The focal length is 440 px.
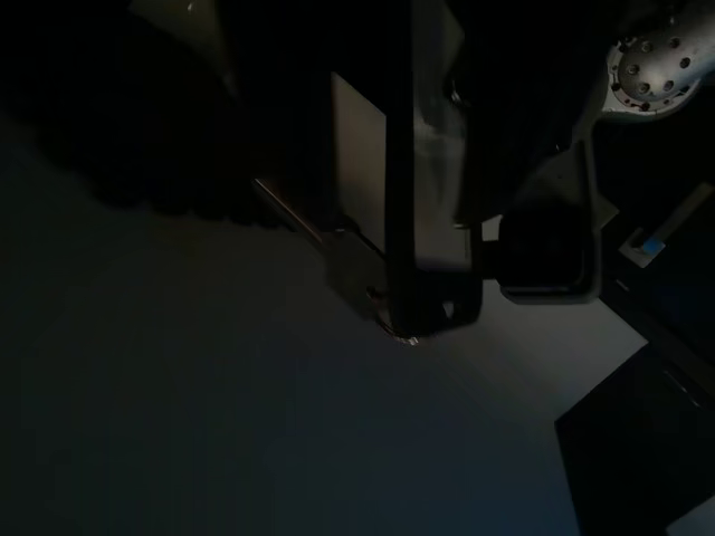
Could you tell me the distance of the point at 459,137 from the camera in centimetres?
9.1

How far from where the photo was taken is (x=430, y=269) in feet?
0.398

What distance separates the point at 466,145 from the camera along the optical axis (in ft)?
0.301

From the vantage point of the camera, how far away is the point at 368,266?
0.155 m

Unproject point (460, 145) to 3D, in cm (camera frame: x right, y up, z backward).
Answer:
(2.1, 2.7, -9.2)

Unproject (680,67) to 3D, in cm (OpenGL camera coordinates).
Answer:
(21.1, 13.6, -28.7)

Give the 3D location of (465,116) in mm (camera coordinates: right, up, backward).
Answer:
(21, 31, -88)

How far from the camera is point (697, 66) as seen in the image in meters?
0.284

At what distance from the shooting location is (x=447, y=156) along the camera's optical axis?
9.3 centimetres

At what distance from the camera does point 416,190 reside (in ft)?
0.313

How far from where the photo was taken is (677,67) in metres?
0.287

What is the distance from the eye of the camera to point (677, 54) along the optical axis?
0.933ft
